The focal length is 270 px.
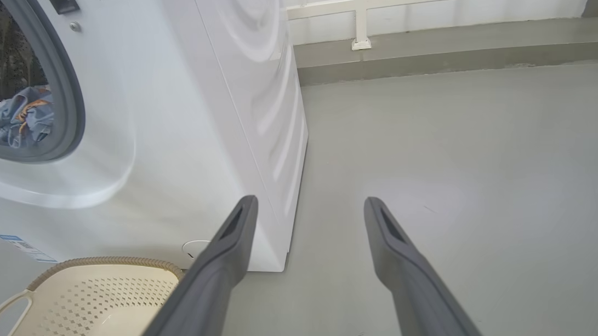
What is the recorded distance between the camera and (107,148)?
1.055 feet

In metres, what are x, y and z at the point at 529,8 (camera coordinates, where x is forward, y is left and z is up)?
(0.870, -0.802, 0.556)

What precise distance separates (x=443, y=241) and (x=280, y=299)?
29.6cm

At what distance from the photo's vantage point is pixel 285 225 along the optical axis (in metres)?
0.48

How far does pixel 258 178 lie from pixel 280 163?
4.01 inches

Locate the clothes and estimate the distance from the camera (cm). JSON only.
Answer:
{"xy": [21, 122], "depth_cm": 31.5}

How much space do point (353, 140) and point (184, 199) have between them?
48.3 centimetres

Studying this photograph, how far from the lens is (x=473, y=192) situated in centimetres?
52.2

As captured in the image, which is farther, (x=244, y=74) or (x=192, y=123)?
(x=244, y=74)

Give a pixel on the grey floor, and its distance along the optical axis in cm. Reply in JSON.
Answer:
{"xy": [472, 155], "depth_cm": 59.1}

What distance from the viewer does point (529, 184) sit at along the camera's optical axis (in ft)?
1.67

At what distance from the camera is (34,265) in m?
0.61

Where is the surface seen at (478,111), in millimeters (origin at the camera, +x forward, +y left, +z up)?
(694, -476, 150)

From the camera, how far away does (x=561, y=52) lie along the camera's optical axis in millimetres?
770

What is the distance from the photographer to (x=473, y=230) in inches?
18.40

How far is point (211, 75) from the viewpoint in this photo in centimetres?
24.8

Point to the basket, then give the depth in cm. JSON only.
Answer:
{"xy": [105, 260], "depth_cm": 41.5}

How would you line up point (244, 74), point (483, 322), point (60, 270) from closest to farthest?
1. point (244, 74)
2. point (483, 322)
3. point (60, 270)

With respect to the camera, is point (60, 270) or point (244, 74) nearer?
point (244, 74)

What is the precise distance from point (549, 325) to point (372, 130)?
516 millimetres
